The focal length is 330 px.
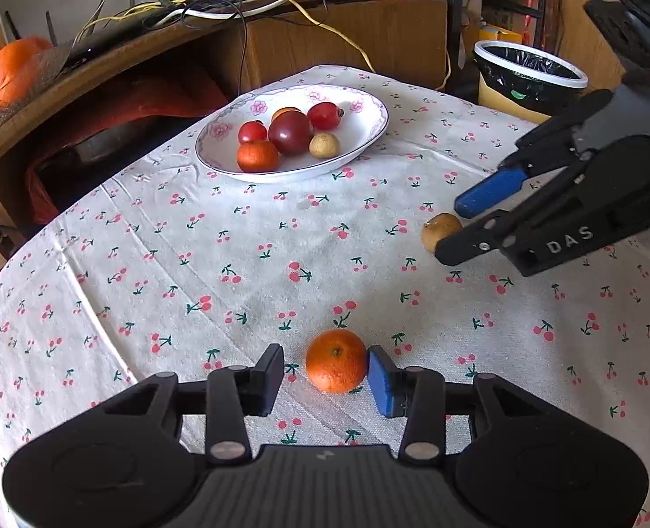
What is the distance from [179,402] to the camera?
0.274ft

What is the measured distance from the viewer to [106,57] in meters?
0.253

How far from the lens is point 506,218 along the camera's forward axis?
0.140 metres

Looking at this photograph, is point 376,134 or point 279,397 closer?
point 279,397

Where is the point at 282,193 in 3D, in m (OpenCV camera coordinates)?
(-0.034, -0.057, 0.263)

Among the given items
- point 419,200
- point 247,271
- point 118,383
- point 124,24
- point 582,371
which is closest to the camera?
point 582,371

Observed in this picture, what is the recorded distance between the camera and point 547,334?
0.156 meters

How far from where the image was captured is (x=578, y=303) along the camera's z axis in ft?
0.542

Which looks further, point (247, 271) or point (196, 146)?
point (196, 146)

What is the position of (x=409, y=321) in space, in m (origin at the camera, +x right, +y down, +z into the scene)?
(0.047, 0.032, 0.177)

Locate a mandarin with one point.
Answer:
(336,360)

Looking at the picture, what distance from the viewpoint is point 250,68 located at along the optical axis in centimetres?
40.6

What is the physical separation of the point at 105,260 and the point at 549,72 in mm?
894

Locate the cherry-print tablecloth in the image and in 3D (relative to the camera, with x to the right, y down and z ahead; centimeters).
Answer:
(189, 269), at (-9.4, 0.4, 21.7)

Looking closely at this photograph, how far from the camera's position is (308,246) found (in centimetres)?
22.2

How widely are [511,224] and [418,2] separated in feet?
1.835

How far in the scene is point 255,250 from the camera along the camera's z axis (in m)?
0.223

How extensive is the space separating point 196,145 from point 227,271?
5.45 inches
